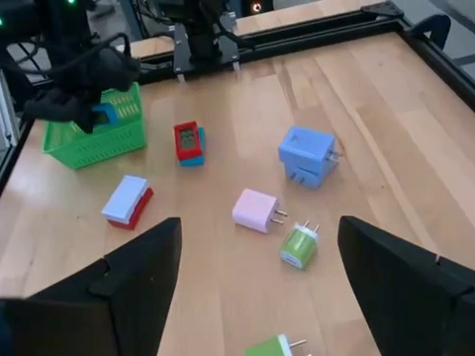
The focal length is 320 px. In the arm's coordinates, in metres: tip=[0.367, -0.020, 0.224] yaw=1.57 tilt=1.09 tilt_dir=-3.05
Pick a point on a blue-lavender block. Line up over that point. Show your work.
Blue-lavender block: at (308, 155)
Spot straight below the gripper: below the image
Gap right in the image: about 0.043 m
Gap up in the image: about 0.205 m
Image right, in the arm's axes = (cos(yaw), sin(yaw)) = (cos(1.57), sin(1.57)) = (0.001, 1.000)
Image up, in the arm's axes = (-sin(yaw), cos(yaw)) = (-1.000, 0.001)
Move = gap right * image right + gap up * image up = 0.043 * (0.001, 1.000) + 0.205 * (-1.000, 0.001) = (-0.205, 0.043) m
New position = tip + move = (0.367, -0.020) + (-0.205, 0.043) = (0.162, 0.023) m
Length of the move = sqrt((-0.205)^2 + 0.043^2) = 0.209 m
Lined up before moving (within 0.02 m)? 0.209 >= 0.02, so no
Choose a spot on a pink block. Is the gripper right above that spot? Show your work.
Pink block: at (255, 210)
Spot straight below the gripper: below the image
Gap right in the image: about -0.024 m
Gap up in the image: about 0.158 m
Image right, in the arm's axes = (cos(yaw), sin(yaw)) = (cos(1.57), sin(1.57)) = (0.001, 1.000)
Image up, in the arm's axes = (-sin(yaw), cos(yaw)) = (-1.000, 0.001)
Move = gap right * image right + gap up * image up = -0.024 * (0.001, 1.000) + 0.158 * (-1.000, 0.001) = (-0.158, -0.024) m
New position = tip + move = (0.367, -0.020) + (-0.158, -0.024) = (0.209, -0.044) m
Length of the move = sqrt((-0.158)^2 + (-0.024)^2) = 0.160 m
Lined up (within 0.02 m)? 0.160 >= 0.02, so no
